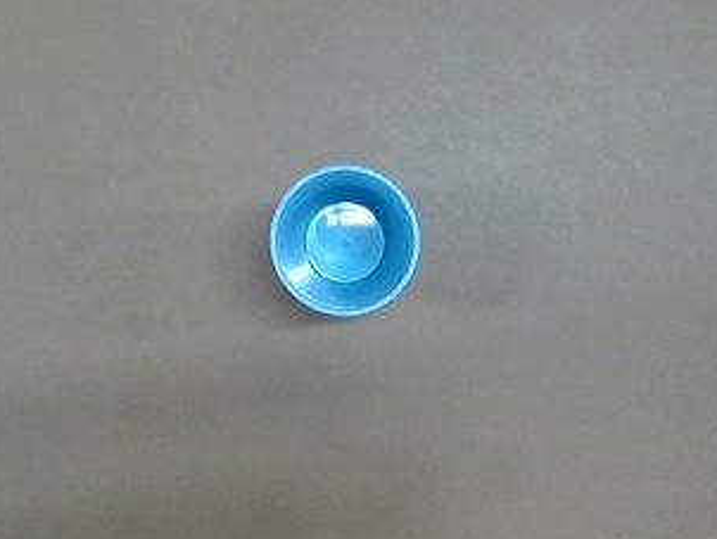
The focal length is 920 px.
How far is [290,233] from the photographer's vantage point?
1.883 ft

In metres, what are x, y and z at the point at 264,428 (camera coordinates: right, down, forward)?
(-0.063, 0.108, 0.615)

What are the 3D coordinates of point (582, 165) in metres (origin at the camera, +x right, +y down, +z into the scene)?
(0.147, -0.067, 0.611)

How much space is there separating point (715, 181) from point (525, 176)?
12.5cm

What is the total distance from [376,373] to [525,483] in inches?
5.01

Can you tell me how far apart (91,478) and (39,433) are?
0.046 m

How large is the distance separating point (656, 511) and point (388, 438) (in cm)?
19.3

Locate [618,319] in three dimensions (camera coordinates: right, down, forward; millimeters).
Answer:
(174, 34, 612)

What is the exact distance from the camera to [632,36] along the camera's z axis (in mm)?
608

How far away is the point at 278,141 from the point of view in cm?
61.2

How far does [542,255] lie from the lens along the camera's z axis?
24.12 inches

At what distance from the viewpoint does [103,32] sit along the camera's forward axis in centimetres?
60.9

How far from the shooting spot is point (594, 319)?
61.2cm

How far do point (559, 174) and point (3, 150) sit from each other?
14.24 inches

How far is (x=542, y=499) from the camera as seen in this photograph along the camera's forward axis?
2.017 ft

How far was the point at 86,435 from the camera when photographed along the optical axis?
61.6 cm

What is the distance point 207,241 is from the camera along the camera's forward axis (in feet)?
2.013

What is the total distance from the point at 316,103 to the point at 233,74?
0.056 metres
